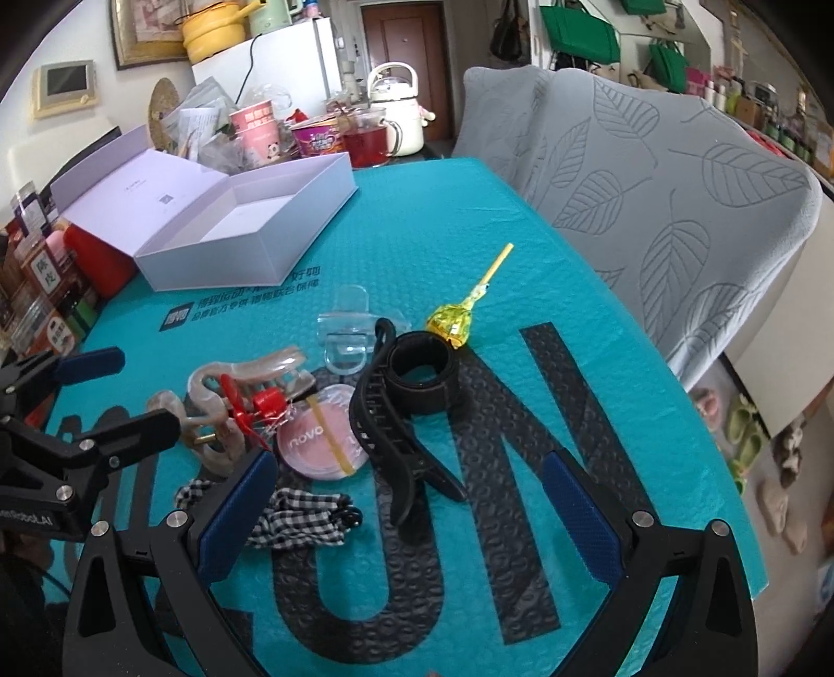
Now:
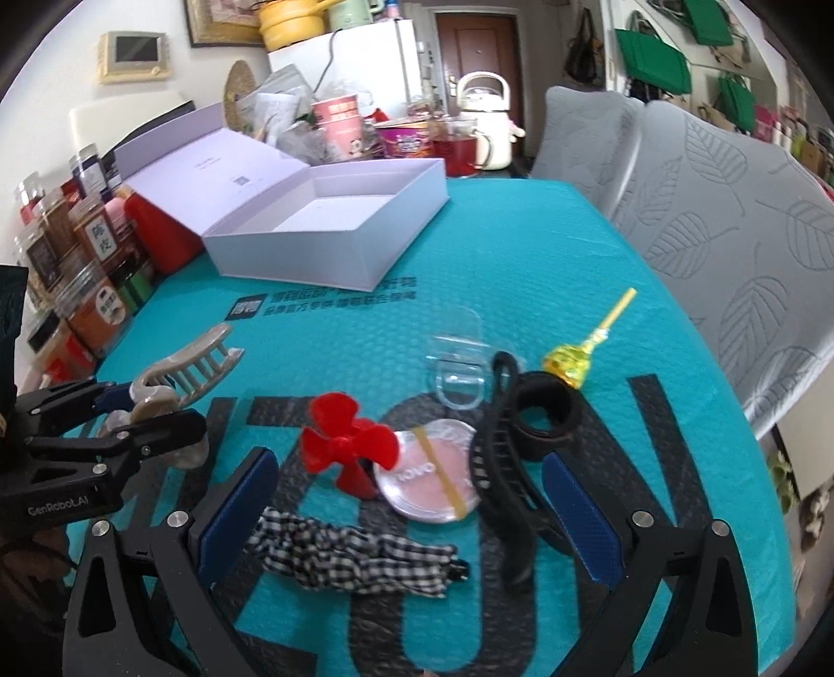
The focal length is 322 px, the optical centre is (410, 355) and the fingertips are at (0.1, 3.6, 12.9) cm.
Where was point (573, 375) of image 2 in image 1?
[454, 331]
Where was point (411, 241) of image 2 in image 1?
[317, 234]
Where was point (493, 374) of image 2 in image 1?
[376, 340]
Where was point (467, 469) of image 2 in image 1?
[350, 426]
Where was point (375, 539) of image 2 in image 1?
[275, 493]
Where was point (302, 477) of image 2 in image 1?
[224, 455]
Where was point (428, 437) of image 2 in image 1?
[319, 404]
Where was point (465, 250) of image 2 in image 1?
[367, 235]
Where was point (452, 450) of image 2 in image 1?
[338, 412]
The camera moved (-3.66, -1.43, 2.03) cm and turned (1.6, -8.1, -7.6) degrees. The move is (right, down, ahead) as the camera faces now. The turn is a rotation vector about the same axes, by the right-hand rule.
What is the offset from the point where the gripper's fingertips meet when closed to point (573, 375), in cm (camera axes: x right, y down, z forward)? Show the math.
In image 1: (454, 331)
Lens distortion: too large to triangulate
Depth by eye ≈ 15.9 cm
Right of the camera ≈ 8.9 cm
Down from the camera ≈ 1.1 cm
Offset = (right, down, depth) − fingertips = (8.9, 1.1, 15.9) − (0.1, 3.6, 12.9) = (8.8, -2.5, 3.0) cm
Between the fingers? no
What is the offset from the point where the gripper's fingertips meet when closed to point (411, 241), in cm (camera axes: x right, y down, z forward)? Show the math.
In image 1: (317, 234)
Lens distortion: too large to triangulate
Depth by eye ≈ 31.2 cm
Right of the camera ≈ 0.1 cm
Down from the camera ≈ -11.5 cm
Offset = (right, down, depth) − fingertips = (0.1, -11.5, 31.2) − (0.1, 3.6, 12.9) = (0.0, -15.1, 18.3) cm
Between the fingers? no
